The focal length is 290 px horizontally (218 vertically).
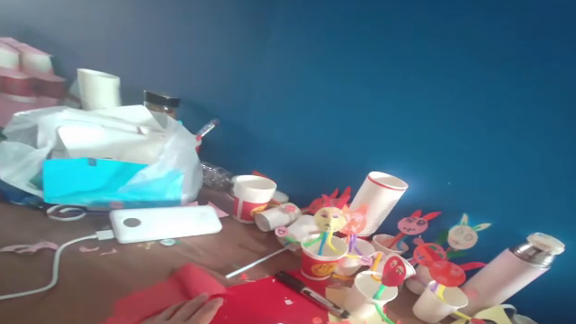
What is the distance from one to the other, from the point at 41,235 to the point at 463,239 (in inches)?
25.43

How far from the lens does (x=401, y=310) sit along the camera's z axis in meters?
0.391

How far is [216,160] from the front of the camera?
76.2 cm

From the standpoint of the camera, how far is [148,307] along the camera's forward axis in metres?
0.337

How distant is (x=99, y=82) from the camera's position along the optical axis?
808mm

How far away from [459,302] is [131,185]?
1.882 ft

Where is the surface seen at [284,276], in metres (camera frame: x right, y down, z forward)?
(-0.011, 0.240, 0.426)

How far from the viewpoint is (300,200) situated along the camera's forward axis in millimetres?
640

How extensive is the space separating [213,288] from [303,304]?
130mm

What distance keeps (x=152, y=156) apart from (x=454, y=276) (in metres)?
0.589

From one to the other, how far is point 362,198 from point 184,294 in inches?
12.83

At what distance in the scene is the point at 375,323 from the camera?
34.9 cm

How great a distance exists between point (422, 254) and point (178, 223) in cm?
41.8

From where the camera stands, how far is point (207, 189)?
2.331 feet

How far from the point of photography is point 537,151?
1.506 feet

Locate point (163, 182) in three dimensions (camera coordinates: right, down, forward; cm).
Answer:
(-21.0, 5.3, 54.9)

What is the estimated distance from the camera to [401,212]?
50.4cm

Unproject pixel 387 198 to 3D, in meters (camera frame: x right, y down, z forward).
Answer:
(0.168, 0.077, 0.464)
